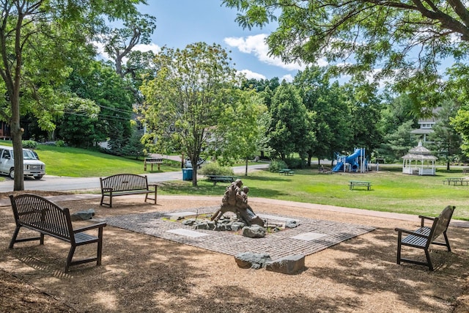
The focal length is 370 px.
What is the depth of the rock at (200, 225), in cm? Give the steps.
Edge pixels: (193, 225), (208, 225)
Real span ≈ 35.8 cm
Span in pixels = 208 − 193 = 15 px
Distance = focal length × real span ÷ span in pixels = 370 × 35.8 ÷ 15 = 883.1 cm
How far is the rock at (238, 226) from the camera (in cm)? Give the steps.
Edge pixels: (230, 226), (245, 225)
Real span ≈ 38.3 cm
Span in pixels = √((245 − 230)² + (226 − 225)²) = 15 px
Distance = focal length × real span ÷ span in pixels = 370 × 38.3 ÷ 15 = 944.7 cm
